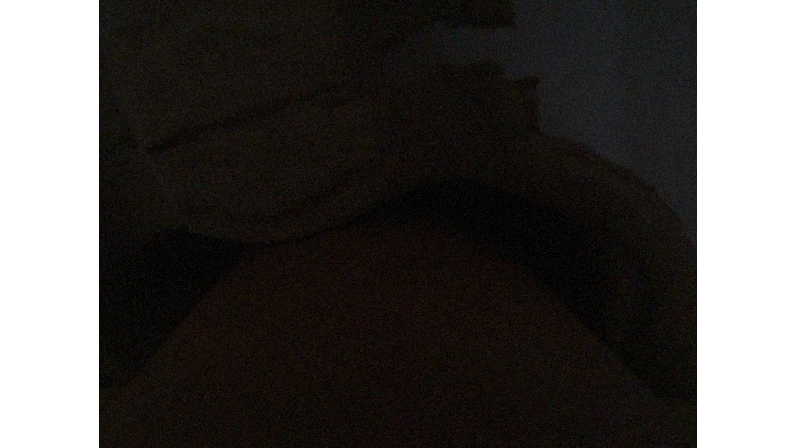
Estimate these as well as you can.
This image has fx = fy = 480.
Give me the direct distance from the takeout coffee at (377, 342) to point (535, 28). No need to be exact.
Roughly 6 centimeters in a straight line.
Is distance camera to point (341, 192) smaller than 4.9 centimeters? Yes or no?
no
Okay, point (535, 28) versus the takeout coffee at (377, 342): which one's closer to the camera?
That's the takeout coffee at (377, 342).
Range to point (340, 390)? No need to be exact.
Somewhere near 5 centimeters.
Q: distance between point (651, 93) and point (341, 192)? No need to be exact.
Estimated: 6 centimeters.
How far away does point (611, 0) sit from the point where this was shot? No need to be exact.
The depth is 8 centimeters.
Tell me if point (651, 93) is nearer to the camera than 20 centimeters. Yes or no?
yes
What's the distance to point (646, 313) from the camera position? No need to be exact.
Somewhere near 9 centimeters.
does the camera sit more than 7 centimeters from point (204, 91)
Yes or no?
yes
